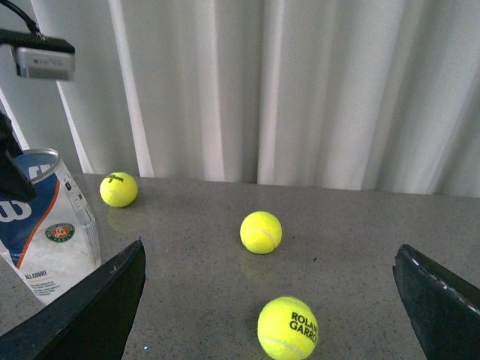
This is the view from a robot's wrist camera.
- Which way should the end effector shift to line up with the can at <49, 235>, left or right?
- Easy: left.
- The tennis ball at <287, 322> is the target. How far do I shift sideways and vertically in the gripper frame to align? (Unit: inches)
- You'd move 1.6 inches right and 8.2 inches down.
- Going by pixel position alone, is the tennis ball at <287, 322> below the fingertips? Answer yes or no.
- Yes.
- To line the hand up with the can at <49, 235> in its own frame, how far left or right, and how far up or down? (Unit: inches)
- Shift 7.8 inches left and 4.8 inches down.
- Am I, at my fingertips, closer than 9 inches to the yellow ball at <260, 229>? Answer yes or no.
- no
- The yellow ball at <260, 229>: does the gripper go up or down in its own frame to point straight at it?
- You'd move down.
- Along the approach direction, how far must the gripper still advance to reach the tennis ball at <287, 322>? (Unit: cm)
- Looks like 11.8 centimeters.
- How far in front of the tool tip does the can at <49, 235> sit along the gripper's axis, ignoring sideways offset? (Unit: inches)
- About 6.0 inches, forward only.
